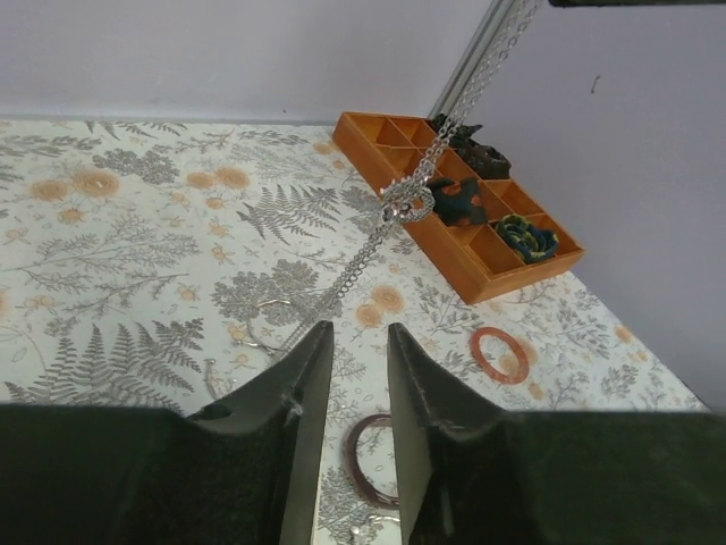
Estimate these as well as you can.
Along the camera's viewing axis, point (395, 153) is 661 mm out.
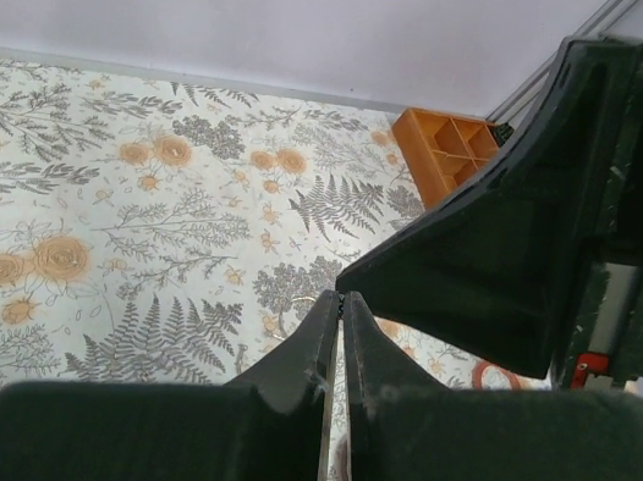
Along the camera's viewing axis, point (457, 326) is 166 mm out.
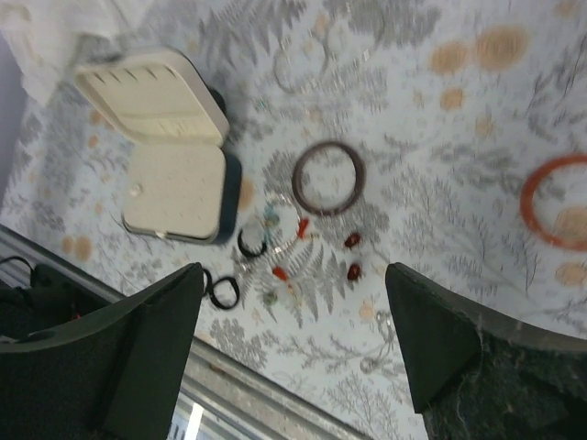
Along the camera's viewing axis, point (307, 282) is 371 mm out.
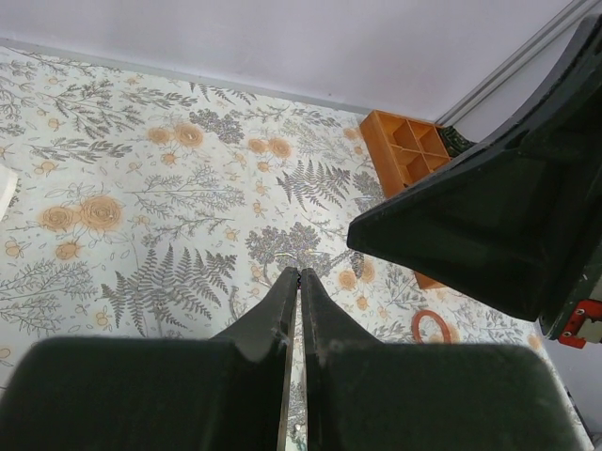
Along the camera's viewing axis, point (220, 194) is 502 mm out.
